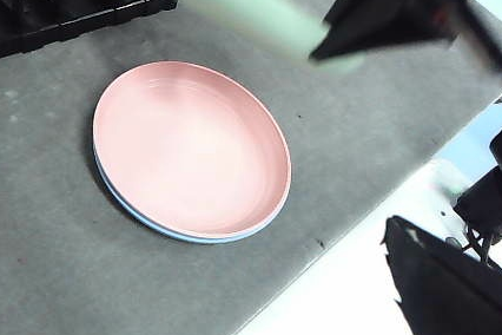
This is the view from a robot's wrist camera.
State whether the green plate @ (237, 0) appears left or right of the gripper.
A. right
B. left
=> A
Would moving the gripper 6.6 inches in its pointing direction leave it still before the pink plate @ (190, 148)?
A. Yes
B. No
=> A
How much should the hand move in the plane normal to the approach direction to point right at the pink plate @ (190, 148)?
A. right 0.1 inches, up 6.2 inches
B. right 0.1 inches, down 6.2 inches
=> B
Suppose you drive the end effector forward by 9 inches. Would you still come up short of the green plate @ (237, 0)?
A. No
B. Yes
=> B
